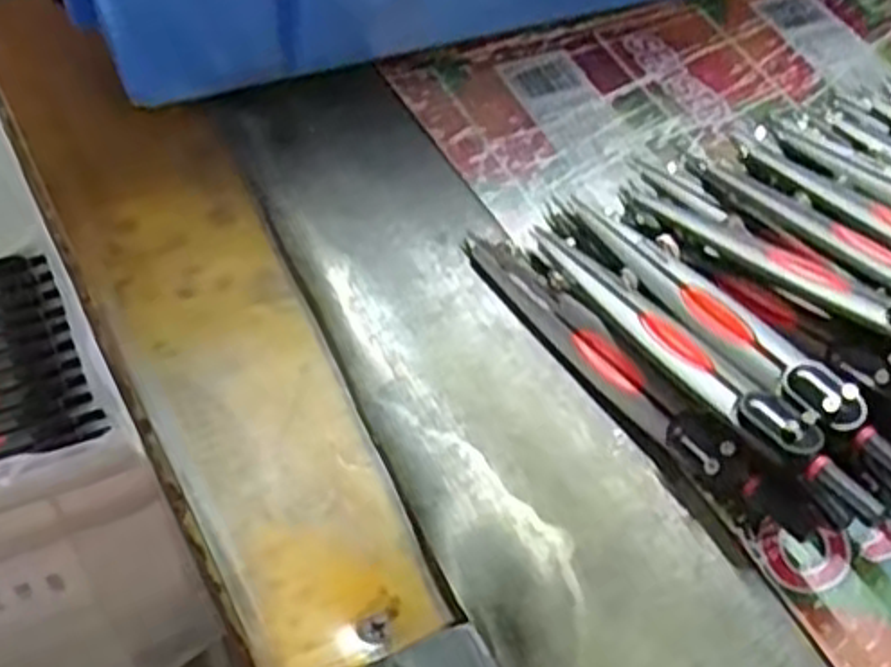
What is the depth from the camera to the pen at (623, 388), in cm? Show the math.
Opposite edges: (465, 247), (811, 535)
True size across the line of sight ≈ 12.1 cm
Apparent size = √((811 − 465)² + (535 − 247)²) = 450 px
Focal length ≈ 1040 px
Depth = focal length × true size ÷ apparent size = 1040 × 12.1 ÷ 450 = 28.0 cm
